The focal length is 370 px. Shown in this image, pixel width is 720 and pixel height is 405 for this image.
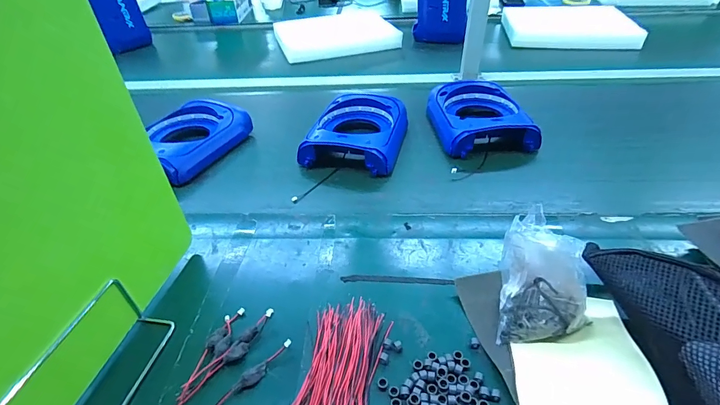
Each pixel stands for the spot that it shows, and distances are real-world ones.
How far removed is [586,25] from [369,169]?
35.66 inches

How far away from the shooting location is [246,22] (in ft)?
4.470

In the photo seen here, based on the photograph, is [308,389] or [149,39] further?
[149,39]

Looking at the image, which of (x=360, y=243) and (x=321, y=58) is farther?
(x=321, y=58)

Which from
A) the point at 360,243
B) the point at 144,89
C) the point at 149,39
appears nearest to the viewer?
the point at 360,243

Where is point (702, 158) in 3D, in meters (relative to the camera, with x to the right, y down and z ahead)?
(0.577, -0.074, 0.632)

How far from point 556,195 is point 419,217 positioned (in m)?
0.231

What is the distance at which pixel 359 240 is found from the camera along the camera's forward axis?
1.733ft

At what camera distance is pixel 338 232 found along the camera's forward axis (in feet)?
1.779

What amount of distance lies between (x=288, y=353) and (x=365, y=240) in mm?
188

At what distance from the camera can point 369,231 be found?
542 millimetres

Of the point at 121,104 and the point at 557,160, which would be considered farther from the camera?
the point at 557,160

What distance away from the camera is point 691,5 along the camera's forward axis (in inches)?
46.72

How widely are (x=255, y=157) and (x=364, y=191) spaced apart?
9.86 inches

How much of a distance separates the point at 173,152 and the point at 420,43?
81.6cm

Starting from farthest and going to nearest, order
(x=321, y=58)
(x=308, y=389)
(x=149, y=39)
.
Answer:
(x=149, y=39)
(x=321, y=58)
(x=308, y=389)

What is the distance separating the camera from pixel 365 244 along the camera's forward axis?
52.2 cm

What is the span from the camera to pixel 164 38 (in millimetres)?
1210

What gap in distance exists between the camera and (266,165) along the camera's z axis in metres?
0.711

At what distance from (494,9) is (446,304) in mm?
1140

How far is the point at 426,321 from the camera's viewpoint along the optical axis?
0.424 meters

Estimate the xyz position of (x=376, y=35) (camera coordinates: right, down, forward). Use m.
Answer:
(0.047, -0.477, 1.066)

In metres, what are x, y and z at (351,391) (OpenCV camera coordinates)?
(-0.008, 0.177, 0.350)
